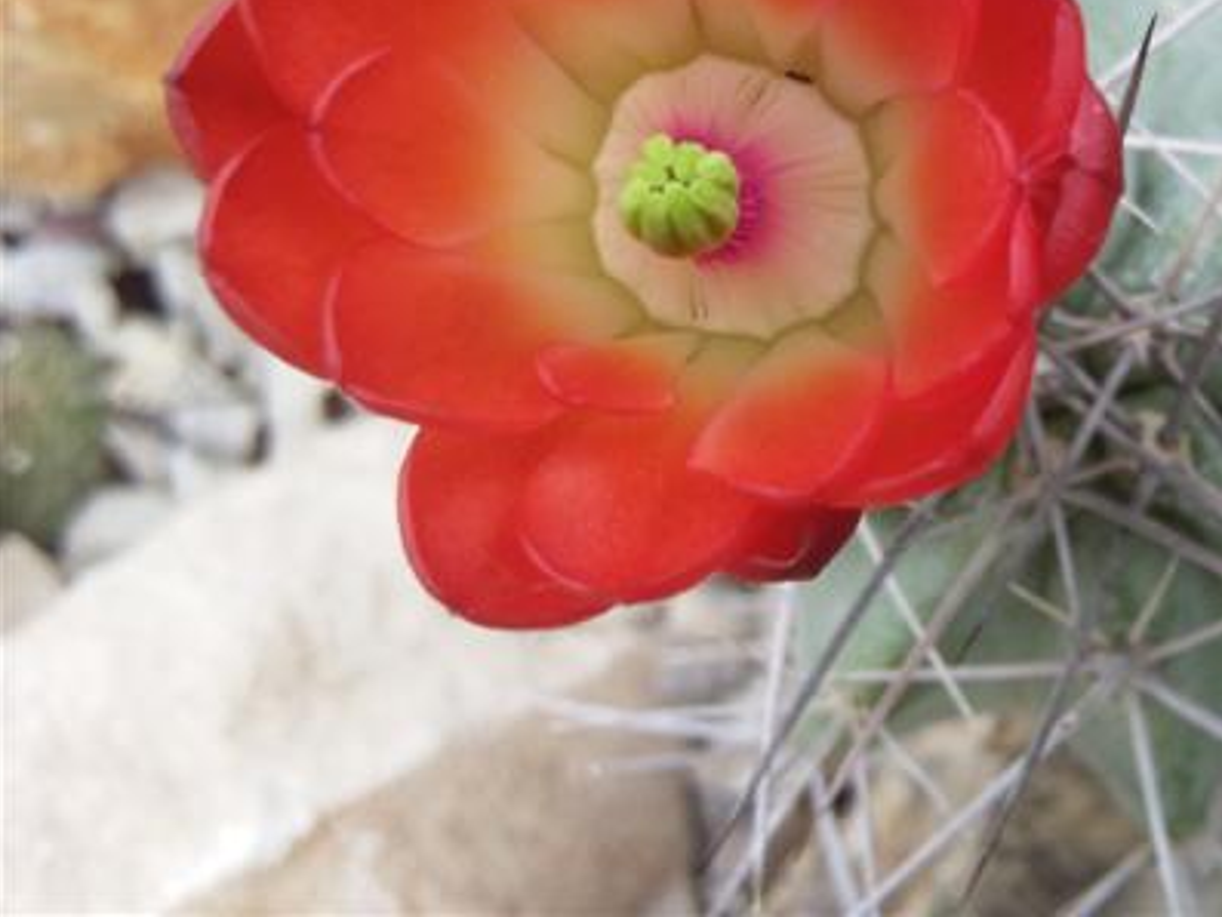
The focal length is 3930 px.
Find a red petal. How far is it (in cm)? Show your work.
Location: (460, 333)
Edges: (333, 333), (632, 324)
Apparent size = √((632 − 333)² + (333 − 324)²) = 299 px
Actual size ≈ 1.7 cm
Depth = focal length × actual size ÷ apparent size = 3930 × 1.7 ÷ 299 = 22.3 cm
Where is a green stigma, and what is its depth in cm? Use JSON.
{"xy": [681, 198], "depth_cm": 21.9}
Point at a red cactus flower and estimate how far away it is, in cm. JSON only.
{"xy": [641, 152], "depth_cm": 23.4}
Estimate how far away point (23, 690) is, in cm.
30.1
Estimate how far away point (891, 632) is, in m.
0.259
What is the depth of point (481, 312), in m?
0.224
